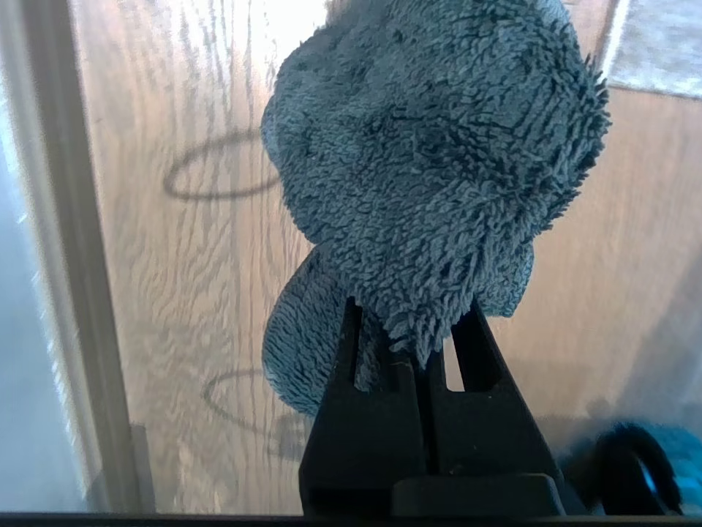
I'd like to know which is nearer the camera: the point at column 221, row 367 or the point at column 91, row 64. the point at column 91, row 64
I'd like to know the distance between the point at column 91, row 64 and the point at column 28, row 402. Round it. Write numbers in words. twenty-seven centimetres
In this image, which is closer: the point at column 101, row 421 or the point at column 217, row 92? the point at column 217, row 92
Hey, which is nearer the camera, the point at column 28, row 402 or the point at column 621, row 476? the point at column 28, row 402
